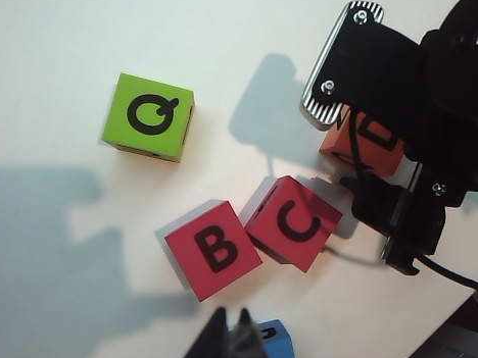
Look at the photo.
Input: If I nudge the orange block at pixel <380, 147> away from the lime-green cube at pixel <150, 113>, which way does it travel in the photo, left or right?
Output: Right.
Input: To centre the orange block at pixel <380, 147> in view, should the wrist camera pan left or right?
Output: Right.
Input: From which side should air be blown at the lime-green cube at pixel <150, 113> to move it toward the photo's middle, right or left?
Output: Left.
